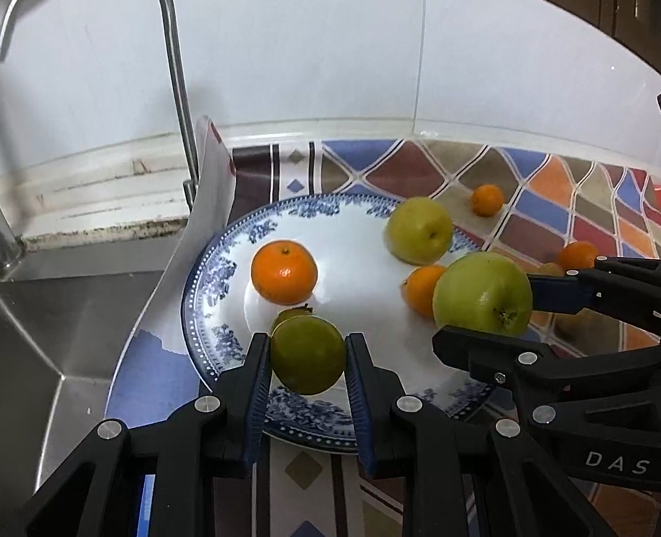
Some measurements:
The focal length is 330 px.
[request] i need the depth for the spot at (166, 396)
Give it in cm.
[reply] Close to 16.1 cm.
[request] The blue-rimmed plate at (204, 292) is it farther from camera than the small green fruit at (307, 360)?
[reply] Yes.
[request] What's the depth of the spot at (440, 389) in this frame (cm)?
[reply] 16.2 cm or so.
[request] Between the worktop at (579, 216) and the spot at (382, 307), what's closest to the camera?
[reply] The spot at (382, 307) is closer.
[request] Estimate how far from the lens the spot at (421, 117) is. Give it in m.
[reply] The spot at (421, 117) sits about 0.331 m away.
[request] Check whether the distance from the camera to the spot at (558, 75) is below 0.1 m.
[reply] No.
